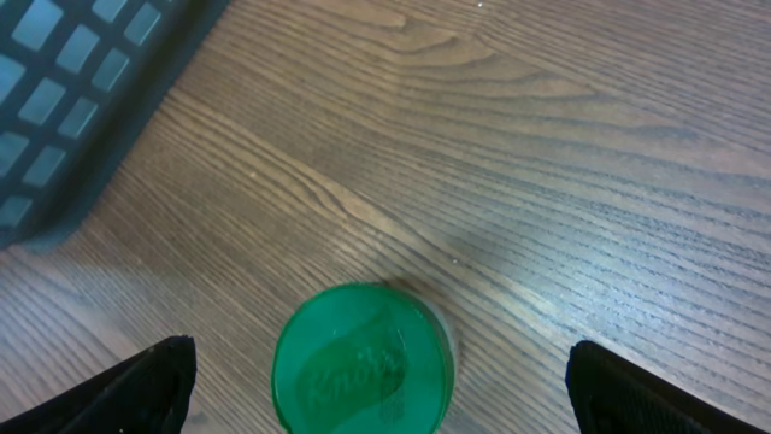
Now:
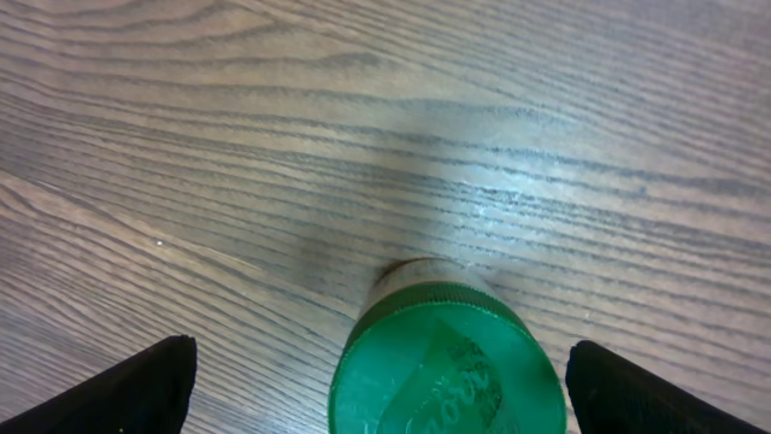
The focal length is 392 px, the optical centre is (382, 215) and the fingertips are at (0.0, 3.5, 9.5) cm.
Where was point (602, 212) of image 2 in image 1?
out of view
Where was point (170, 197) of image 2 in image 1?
[473, 222]
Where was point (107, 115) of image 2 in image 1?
[428, 146]
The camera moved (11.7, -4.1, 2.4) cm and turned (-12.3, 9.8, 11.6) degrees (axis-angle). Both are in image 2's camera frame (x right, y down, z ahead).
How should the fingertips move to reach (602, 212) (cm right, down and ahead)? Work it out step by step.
Same point in image 1: out of view, so can't triangulate
Estimated depth ≈ 18.1 cm
Right of the camera = (x − centre x) × depth ÷ focal length = (602 − 382) × 18.1 ÷ 392 = 10.2 cm
Down from the camera = (y − centre y) × depth ÷ focal length = (212 − 215) × 18.1 ÷ 392 = -0.1 cm
From the fingertips = (right, down, depth) − fingertips = (10.2, -0.1, 18.1) − (0.0, 3.5, 9.5) = (10.2, -3.6, 8.6) cm
Between the fingers? no
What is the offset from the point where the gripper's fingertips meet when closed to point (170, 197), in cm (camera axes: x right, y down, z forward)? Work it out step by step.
Same point in image 1: (473, 222)
Lens distortion: small
With the camera's turn undone = (473, 222) rotated by (12.3, -9.8, -11.6) degrees = (397, 126)
Shift in x = 397 − 170 = 227 px
Pixels from centre = 397 − 382 = 15 px
Depth = (focal length × move right − pixels from centre × move ahead) ÷ shift = (392 × 11.7 − 15 × 2.4) ÷ 227 = (4586.4 − 36) ÷ 227 = 4550.4 ÷ 227 = 20.0 cm
Right of the camera = (x − centre x) × depth ÷ focal length = (170 − 382) × 20.0 ÷ 392 = -10.8 cm
Down from the camera = (y − centre y) × depth ÷ focal length = (197 − 215) × 20.0 ÷ 392 = -0.9 cm
From the fingertips = (right, down, depth) − fingertips = (-10.8, -0.9, 20.0) − (0.0, 3.5, 9.5) = (-10.8, -4.4, 10.5) cm
Between the fingers? no
